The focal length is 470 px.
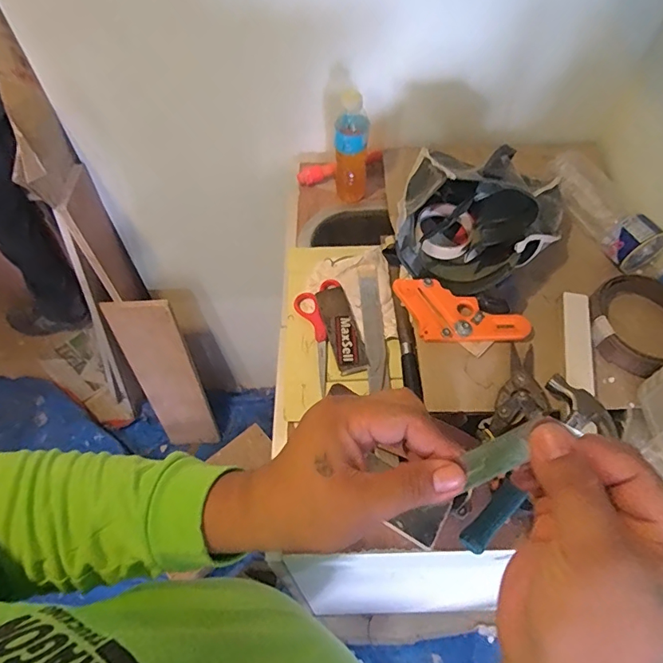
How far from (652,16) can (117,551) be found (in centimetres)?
94.8

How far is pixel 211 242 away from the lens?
1.140m

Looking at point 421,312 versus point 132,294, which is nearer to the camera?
point 421,312

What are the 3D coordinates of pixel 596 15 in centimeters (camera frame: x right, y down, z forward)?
(40.2, -47.9, 70.8)

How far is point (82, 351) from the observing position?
1.801m

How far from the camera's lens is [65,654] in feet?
0.678

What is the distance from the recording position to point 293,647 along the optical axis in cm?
31.0

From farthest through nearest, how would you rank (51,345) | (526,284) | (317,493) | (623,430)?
1. (51,345)
2. (526,284)
3. (623,430)
4. (317,493)

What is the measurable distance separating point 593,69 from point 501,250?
38.0cm

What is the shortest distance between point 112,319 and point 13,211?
0.584m

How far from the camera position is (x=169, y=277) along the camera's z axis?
1.171 m

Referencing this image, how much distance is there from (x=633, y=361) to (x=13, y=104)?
0.948 meters

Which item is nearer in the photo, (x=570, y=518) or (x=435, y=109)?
(x=570, y=518)

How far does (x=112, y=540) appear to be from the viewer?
29.4cm

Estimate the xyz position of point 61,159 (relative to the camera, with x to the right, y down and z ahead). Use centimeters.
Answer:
(-45.5, -28.9, 80.8)

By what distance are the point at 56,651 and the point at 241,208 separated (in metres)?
1.013

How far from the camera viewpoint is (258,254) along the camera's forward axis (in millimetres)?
1189

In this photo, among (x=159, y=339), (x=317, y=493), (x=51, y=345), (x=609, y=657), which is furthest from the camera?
(x=51, y=345)

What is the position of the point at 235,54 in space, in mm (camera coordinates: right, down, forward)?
(-185, -536, 921)

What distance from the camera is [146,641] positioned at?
0.242 m

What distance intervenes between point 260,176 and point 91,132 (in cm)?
35.4

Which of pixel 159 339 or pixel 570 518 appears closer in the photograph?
pixel 570 518

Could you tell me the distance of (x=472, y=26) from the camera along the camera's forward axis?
743 mm
